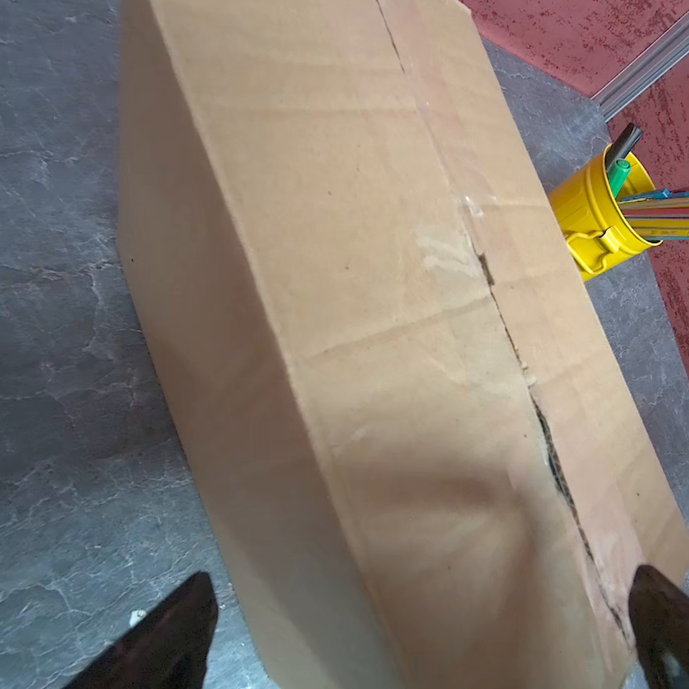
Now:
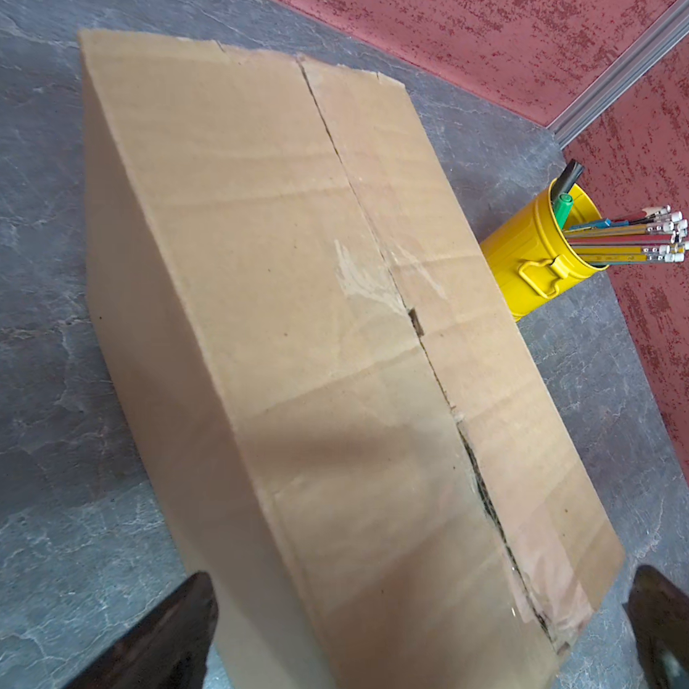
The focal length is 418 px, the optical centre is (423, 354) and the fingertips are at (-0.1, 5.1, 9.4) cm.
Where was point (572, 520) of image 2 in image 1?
[643, 505]
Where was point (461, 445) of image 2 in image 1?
[532, 411]
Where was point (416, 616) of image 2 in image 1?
[484, 599]
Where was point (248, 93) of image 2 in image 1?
out of view
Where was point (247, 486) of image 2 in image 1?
[302, 437]
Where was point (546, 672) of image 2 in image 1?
[620, 672]
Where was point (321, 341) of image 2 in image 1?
[385, 279]
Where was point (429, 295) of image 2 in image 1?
[499, 241]
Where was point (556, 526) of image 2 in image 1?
[628, 510]
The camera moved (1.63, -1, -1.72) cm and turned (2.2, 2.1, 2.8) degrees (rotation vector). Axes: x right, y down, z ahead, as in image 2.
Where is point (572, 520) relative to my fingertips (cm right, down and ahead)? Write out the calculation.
In image 1: (643, 505)
Lens distortion: small
Without the rotation = (643, 505) rotated by (-2.2, -2.1, -2.8) degrees = (634, 510)
Shift in x = 634 - 572 = 62 px
Pixels from centre = 634 - 423 = 211 px
Depth = (focal length * move right - pixels from centre * move ahead) / shift = (418 * 1.63 - 211 * (-1.72)) / 62 = (681.34 - (-362.92)) / 62 = 1044.26 / 62 = 16.8 cm
Right of the camera ≈ 6.0 cm
Down from the camera ≈ 6.2 cm
Offset = (right, down, depth) - fingertips = (6.0, 6.2, 16.8) - (-0.1, 5.1, 9.4) = (6.1, 1.1, 7.4) cm
Would closing now pinch that exact spot? no
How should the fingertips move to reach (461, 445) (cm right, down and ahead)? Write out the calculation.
In image 1: (532, 411)
Lens distortion: small
Without the rotation = (532, 411) rotated by (-2.2, -2.1, -2.8) degrees = (519, 422)
Shift in x = 519 - 461 = 58 px
Pixels from centre = 519 - 423 = 96 px
Depth = (focal length * move right - pixels from centre * move ahead) / shift = (418 * 1.63 - 96 * (-1.72)) / 58 = (681.34 - (-165.12)) / 58 = 846.46 / 58 = 14.6 cm
Right of the camera ≈ 1.3 cm
Down from the camera ≈ 3.0 cm
Offset = (right, down, depth) - fingertips = (1.3, 3.0, 14.6) - (-0.1, 5.1, 9.4) = (1.4, -2.1, 5.2) cm
Would closing now pinch that exact spot? no
